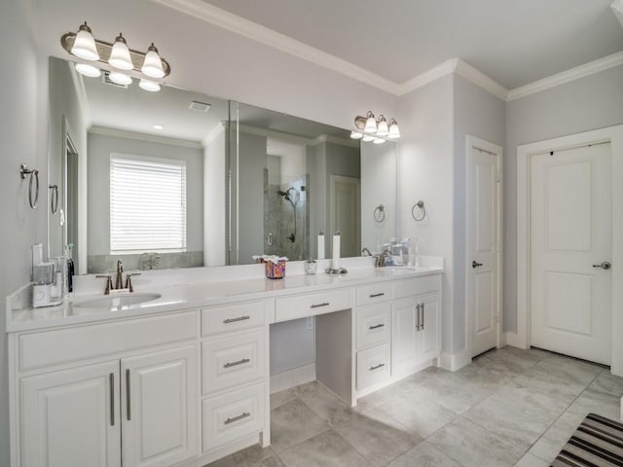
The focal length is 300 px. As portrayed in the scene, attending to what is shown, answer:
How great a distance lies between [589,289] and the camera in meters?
2.83

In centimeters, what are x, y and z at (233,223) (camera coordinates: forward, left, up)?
(213, 56, 7)

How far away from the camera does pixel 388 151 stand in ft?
10.2

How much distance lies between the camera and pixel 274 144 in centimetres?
234

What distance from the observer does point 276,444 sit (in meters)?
1.75

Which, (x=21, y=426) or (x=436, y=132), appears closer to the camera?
(x=21, y=426)

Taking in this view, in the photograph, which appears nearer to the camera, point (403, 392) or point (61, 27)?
point (61, 27)

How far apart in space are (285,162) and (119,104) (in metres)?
1.14

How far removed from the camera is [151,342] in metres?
1.37

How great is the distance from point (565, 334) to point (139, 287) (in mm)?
3799

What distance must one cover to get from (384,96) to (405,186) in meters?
0.94

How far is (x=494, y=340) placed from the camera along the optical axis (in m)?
3.15

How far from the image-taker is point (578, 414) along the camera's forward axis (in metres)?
2.01

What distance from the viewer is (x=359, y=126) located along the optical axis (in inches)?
111

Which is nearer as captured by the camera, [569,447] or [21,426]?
[21,426]

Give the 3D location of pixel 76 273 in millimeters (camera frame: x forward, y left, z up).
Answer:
(1638, 1288, -221)

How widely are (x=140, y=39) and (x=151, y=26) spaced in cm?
11

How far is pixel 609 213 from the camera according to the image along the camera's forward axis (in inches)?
105

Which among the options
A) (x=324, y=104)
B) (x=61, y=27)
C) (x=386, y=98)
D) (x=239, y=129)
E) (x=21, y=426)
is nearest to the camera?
(x=21, y=426)

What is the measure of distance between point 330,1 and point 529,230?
2.91 meters

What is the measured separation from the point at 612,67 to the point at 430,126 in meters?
1.59

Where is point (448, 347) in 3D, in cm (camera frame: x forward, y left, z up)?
(271, -124, -104)

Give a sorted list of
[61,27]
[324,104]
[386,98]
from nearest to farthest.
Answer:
[61,27] < [324,104] < [386,98]
